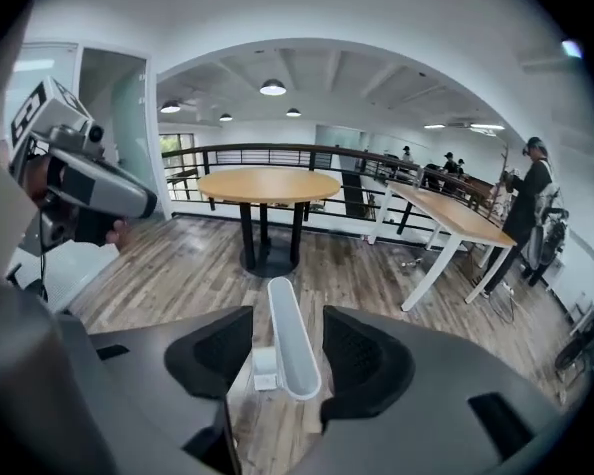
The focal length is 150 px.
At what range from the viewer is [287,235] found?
1.749 m

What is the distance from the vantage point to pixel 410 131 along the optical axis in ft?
16.452

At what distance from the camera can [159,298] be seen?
33.73 inches

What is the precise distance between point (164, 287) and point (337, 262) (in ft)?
5.103

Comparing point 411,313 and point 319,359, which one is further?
point 411,313

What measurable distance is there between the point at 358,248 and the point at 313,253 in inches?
21.50

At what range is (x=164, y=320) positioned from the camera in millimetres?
735

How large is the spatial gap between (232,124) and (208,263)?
7.346m

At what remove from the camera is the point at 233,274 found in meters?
1.191

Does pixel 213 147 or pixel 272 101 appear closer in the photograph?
pixel 213 147

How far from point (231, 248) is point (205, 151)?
1.273 meters

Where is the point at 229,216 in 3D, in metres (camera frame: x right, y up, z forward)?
(-0.907, 0.282, 1.900)

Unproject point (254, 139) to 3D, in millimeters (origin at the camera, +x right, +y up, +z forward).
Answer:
(-1916, 4543, 6050)

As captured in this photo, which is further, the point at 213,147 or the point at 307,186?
the point at 213,147

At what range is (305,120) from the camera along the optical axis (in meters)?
5.502

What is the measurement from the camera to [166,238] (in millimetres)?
1478

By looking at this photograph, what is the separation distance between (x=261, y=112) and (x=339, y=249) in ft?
22.376

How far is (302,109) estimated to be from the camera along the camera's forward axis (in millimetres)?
5114

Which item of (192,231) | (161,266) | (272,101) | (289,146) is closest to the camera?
(161,266)

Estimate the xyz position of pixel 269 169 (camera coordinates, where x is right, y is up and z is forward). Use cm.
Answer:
(-24.0, 60.7, 125.6)

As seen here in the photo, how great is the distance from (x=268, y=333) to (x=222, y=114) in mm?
8110

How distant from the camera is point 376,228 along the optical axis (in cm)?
162.2

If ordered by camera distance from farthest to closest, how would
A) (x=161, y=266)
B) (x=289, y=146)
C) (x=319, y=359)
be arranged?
(x=289, y=146) → (x=161, y=266) → (x=319, y=359)
